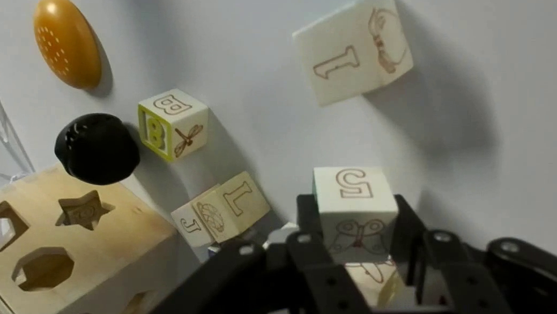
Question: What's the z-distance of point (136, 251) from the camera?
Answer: 321 millimetres.

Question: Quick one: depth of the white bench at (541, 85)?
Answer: 136 millimetres.

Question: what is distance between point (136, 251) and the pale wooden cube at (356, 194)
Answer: 230 millimetres.

